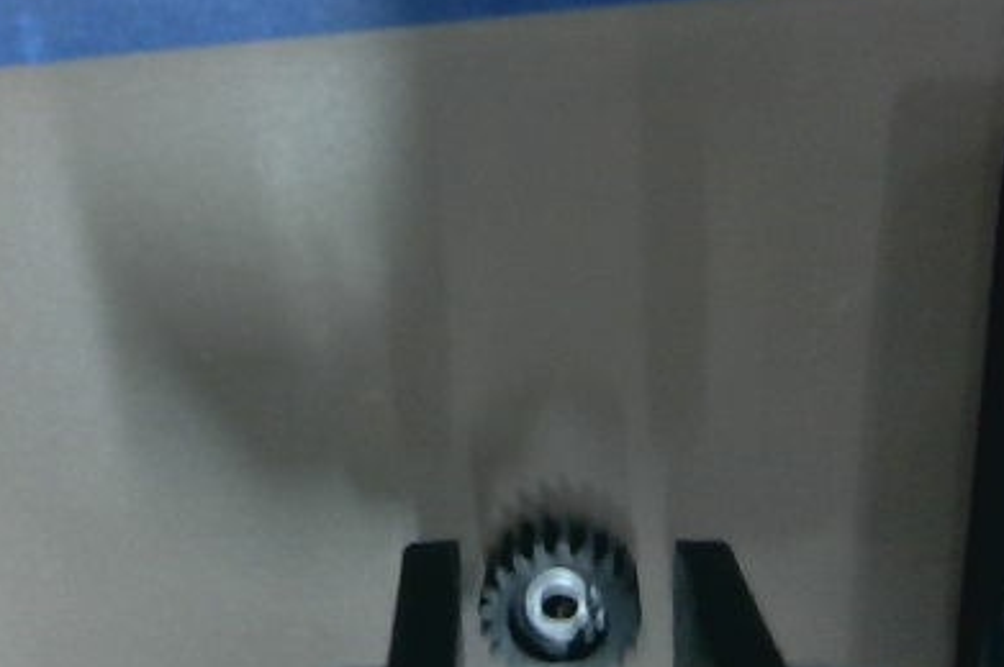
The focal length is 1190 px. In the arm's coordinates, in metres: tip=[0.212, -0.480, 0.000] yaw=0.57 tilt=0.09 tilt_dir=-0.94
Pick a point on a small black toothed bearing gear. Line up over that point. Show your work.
Small black toothed bearing gear: pixel (561, 581)
Spot straight below the gripper: (565, 604)
Offset right in the picture ≈ 0.000 m
Offset up in the picture ≈ 0.004 m
Picture right, in the arm's axes = (cos(yaw), sin(yaw)) = (cos(0.57), sin(0.57)) = (0.842, 0.540)
Picture up, in the arm's axes = (-sin(yaw), cos(yaw)) = (-0.540, 0.842)
Move = offset right × picture right + offset up × picture up = 0.000 × (0.842, 0.540) + 0.004 × (-0.540, 0.842) = (-0.002, 0.003) m
Goal = tip + move = (0.212, -0.480) + (-0.002, 0.003) = (0.210, -0.477) m
Distance to move = √((-0.002)² + 0.003²) = 0.004 m
Already lined up (within 0.02 m)? 0.004 < 0.02, so yes
